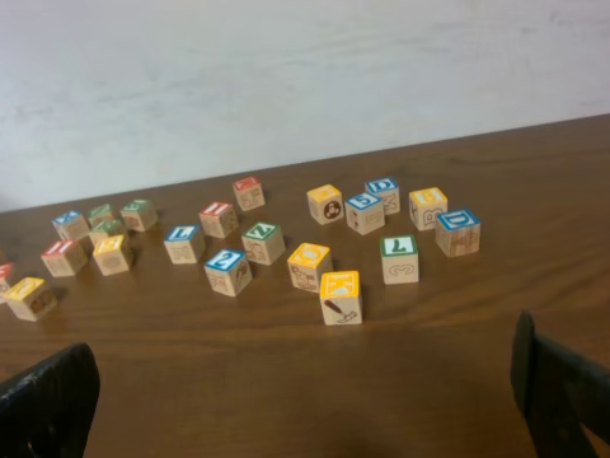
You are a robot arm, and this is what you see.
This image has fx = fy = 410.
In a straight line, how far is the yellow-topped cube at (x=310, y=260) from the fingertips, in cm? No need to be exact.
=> ~27 cm
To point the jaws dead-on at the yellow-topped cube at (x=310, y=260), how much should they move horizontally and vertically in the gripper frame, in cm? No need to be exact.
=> 1 cm right, 11 cm down
